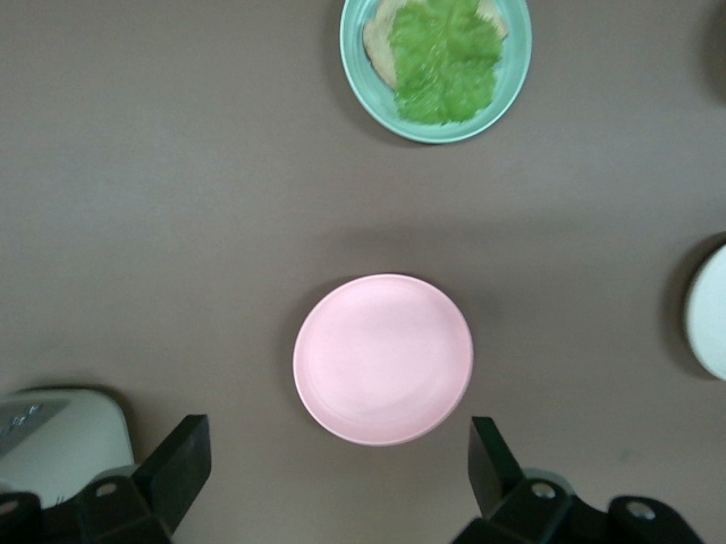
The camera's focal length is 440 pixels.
Q: Am I supposed to move up or down in my camera frame to point at the blue plate located at <369, 87>?
A: up
Q: How deep is the pink plate located at <383, 351> relative to the fingertips, in the gripper's pointing direction (centimeters)?
A: 33.9
Q: Work out how far the blue plate located at <369, 87> is from the camera's viewpoint. Answer in centimeters.
A: 44.9
Q: Is the blue plate located at <369, 87> rightward of where the gripper currently is?
A: Yes
